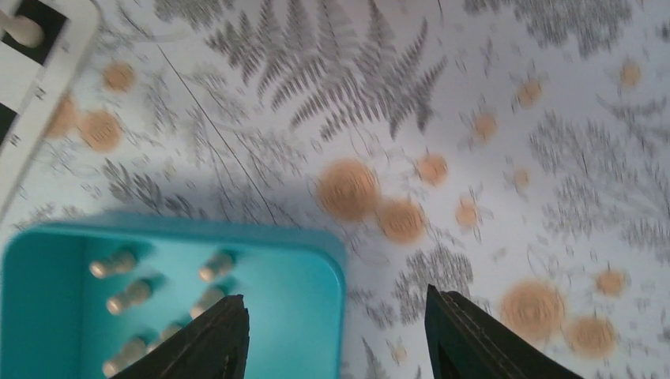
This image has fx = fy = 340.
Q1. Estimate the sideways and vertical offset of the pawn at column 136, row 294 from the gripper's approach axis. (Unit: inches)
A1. The in-plane displacement from the gripper axis to the pawn at column 136, row 294 amounts to 5.4 in left and 3.4 in down.

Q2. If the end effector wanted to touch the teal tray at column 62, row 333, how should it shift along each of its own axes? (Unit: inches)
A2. The hand-frame displacement from the fingertips to the teal tray at column 62, row 333 is 7.3 in left, 4.3 in down and 3.3 in forward.

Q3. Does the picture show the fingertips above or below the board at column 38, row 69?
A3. In the picture, the fingertips are below the board at column 38, row 69.

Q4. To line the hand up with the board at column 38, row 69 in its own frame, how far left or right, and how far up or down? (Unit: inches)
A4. Aligning the claw with the board at column 38, row 69 in the gripper's own frame takes 8.3 in left and 1.9 in up.

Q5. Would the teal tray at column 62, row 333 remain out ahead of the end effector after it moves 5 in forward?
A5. no

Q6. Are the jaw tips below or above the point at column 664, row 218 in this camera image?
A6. In the camera image, the jaw tips are below the point at column 664, row 218.

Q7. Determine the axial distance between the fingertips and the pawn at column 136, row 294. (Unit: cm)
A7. The gripper's remaining advance to be level with the pawn at column 136, row 294 is 9.8 cm.

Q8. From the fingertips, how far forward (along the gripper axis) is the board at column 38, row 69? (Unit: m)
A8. The along-axis distance from the fingertips to the board at column 38, row 69 works out to 0.168 m.

